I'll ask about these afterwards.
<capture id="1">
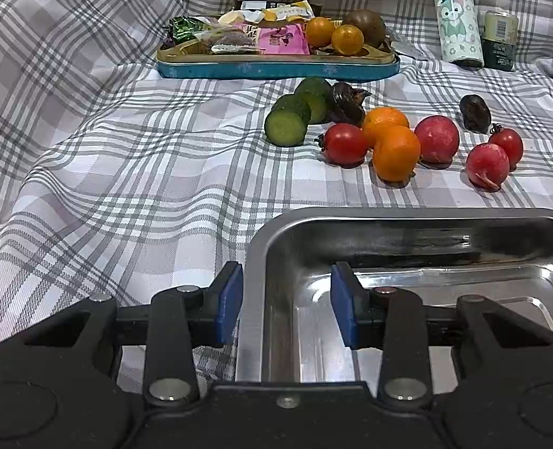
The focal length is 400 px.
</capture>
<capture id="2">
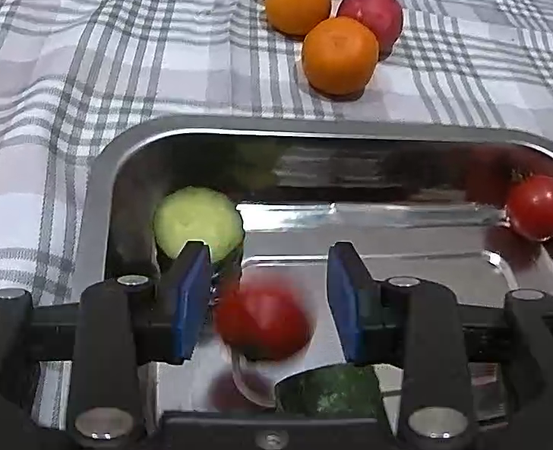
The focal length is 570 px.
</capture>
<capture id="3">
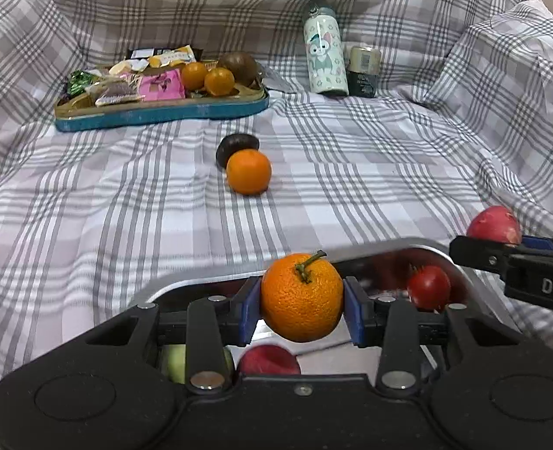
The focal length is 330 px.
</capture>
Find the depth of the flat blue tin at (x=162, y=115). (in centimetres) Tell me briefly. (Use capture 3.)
Approximately 37.1 centimetres.
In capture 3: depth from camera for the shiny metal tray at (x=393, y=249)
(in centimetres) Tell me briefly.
Around 23.8 centimetres.
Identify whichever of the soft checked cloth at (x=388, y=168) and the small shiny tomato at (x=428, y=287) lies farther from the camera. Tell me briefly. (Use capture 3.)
My answer is the soft checked cloth.
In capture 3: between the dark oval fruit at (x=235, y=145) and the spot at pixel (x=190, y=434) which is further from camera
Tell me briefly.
The dark oval fruit at (x=235, y=145) is more distant.
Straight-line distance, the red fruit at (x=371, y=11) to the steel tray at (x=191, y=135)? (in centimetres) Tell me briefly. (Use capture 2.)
I get 13.5 centimetres.
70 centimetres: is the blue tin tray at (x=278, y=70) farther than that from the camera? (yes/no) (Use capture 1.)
No
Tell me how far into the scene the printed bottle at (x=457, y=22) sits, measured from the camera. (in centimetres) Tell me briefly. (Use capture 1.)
Approximately 48.5 centimetres.
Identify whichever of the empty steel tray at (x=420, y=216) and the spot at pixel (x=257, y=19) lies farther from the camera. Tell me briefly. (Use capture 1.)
That's the spot at pixel (x=257, y=19).
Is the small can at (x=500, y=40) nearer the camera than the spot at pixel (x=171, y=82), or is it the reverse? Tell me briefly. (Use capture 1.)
The spot at pixel (x=171, y=82) is in front.
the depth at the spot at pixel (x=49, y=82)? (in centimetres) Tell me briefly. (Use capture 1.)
35.0 centimetres or so.
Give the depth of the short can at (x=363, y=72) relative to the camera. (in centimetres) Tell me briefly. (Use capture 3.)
Approximately 50.7 centimetres.
